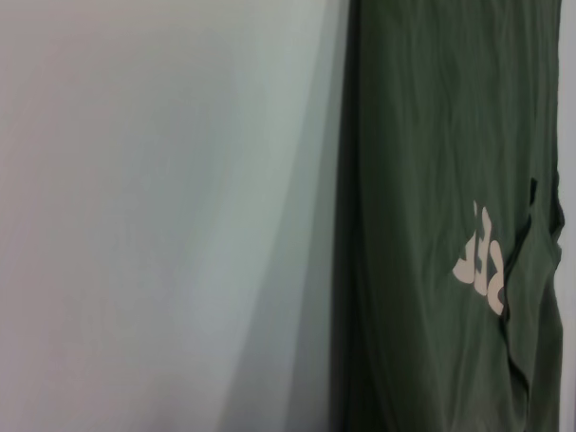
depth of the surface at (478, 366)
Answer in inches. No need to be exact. ~13 in.
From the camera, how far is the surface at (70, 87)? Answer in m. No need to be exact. ~0.11 m.
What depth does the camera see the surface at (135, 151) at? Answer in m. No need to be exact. ~0.12 m.
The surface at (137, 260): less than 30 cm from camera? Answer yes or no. Yes.
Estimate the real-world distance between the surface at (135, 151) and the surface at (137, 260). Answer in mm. ~23 mm.
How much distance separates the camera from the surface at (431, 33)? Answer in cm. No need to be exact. ~27 cm.
